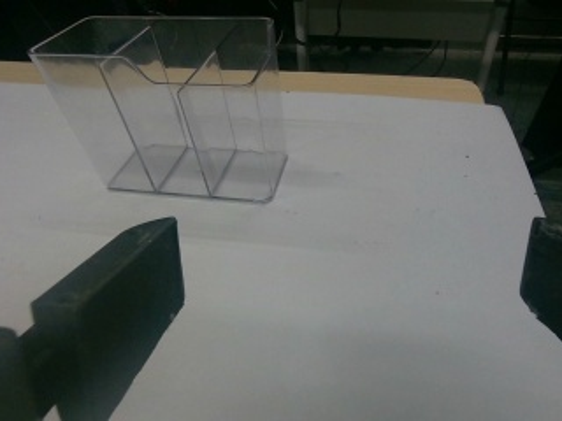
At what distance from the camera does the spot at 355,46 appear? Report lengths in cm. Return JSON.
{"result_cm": 197.6}
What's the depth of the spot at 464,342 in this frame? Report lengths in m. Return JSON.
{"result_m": 0.181}
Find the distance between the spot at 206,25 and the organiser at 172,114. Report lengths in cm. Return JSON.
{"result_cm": 6.4}
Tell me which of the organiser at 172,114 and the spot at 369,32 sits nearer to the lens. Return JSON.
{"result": "organiser at 172,114"}
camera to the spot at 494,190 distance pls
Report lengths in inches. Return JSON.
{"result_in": 10.0}
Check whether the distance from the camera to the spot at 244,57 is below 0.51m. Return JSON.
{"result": true}
